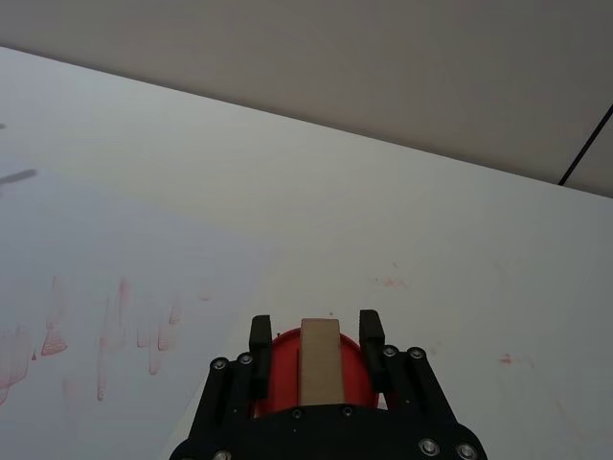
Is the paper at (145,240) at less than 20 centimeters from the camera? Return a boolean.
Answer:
False
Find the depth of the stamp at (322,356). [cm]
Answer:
14.4 centimeters.
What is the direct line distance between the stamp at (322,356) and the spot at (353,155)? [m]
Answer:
0.248 meters.
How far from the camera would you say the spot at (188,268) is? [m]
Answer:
0.246 meters.
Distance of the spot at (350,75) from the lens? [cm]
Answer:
35.7 centimeters.
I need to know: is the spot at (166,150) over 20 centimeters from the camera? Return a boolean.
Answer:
True
